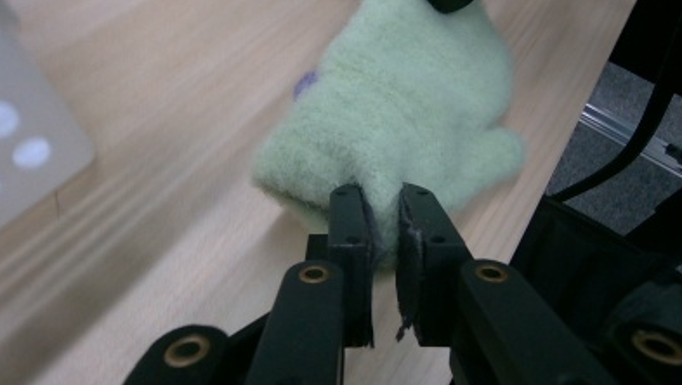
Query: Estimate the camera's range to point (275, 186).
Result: about 9.6 cm
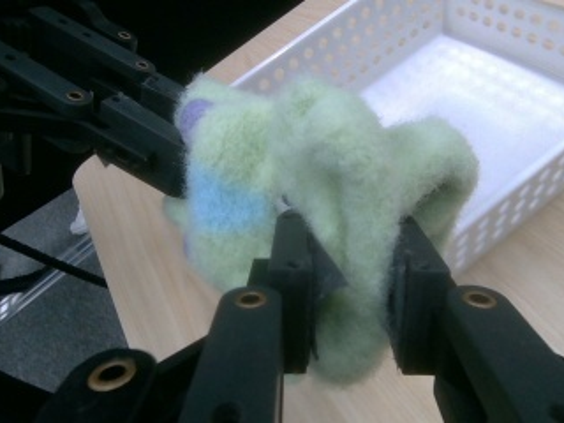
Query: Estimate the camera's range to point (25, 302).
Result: about 132.6 cm
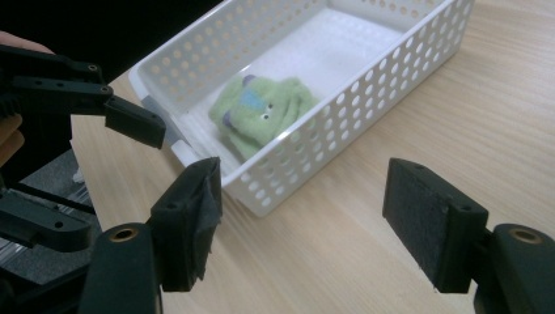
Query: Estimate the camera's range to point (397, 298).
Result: about 19.1 cm
